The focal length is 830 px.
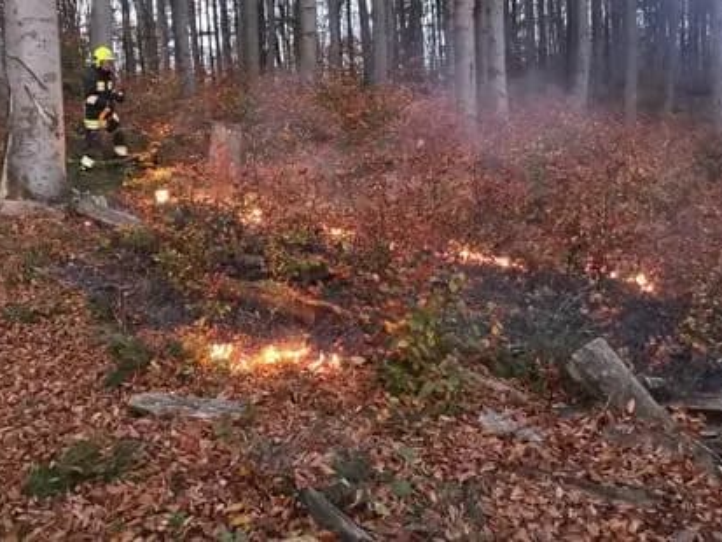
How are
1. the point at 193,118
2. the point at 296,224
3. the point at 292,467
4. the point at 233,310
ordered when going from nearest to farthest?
the point at 292,467 < the point at 233,310 < the point at 296,224 < the point at 193,118

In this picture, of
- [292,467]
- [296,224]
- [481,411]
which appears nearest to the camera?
[292,467]

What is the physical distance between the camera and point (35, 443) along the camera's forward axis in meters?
5.82

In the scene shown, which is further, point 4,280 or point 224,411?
point 4,280

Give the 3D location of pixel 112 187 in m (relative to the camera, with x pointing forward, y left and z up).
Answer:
(11.44, 3.47, 1.16)

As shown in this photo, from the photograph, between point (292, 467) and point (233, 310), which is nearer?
point (292, 467)

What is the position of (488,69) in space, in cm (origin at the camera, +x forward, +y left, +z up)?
(1750, -264, 420)

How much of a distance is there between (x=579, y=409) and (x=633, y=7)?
19.9 metres

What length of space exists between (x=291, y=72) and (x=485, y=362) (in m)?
15.1

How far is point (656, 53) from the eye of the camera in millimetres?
38976

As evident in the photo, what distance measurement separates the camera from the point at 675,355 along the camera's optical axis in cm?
843

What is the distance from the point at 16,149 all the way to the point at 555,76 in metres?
27.2

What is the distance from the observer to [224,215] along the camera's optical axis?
9408mm

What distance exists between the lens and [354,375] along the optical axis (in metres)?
6.91

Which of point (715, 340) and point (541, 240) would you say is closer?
point (715, 340)

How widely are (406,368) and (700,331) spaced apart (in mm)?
3538

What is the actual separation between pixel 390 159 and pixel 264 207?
4288 mm

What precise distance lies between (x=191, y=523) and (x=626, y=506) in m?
2.73

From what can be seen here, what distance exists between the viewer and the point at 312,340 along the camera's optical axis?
7604mm

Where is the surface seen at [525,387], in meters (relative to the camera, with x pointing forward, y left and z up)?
(7.21, -1.40, -0.99)

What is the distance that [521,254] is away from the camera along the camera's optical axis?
1004cm

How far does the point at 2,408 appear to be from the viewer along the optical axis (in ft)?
20.8

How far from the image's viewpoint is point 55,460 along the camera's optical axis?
5.50 metres
